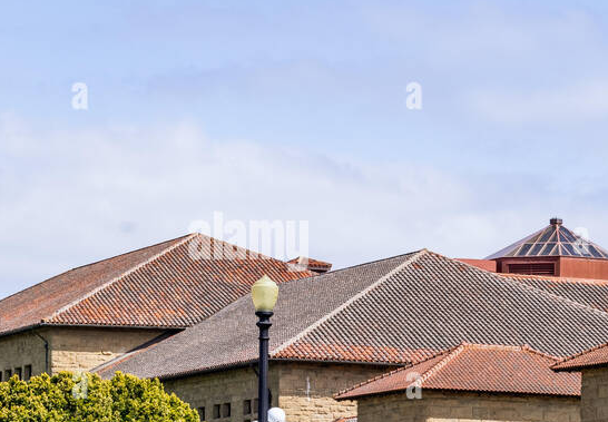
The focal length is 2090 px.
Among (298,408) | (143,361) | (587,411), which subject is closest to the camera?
(587,411)

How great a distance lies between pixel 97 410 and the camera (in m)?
54.9

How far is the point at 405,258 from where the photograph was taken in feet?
246

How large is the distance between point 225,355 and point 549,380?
55.8 feet

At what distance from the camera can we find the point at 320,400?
216 ft

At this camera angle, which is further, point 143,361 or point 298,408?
point 143,361

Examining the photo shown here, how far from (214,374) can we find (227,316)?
9008mm

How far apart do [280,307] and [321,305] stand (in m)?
4.40

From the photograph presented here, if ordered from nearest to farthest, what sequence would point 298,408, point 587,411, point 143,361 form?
point 587,411 → point 298,408 → point 143,361

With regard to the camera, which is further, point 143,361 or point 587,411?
point 143,361

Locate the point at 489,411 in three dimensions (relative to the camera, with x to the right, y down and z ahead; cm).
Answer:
(481, 520, 5414)

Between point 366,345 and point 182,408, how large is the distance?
11.7 metres

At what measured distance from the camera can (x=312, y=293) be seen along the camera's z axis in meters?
76.1

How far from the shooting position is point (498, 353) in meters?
56.4

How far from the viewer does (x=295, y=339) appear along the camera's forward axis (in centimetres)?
6653

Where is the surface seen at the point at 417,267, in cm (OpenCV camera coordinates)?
(399, 201, 7386)

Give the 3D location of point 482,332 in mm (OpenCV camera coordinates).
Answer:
(5863, 3985, 68577)

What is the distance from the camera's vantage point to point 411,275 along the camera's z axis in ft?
240

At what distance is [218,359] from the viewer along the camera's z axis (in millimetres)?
69620

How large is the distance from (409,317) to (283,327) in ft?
14.0

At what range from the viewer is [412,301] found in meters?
70.8

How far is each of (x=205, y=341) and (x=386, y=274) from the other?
728cm

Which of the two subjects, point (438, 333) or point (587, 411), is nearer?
point (587, 411)
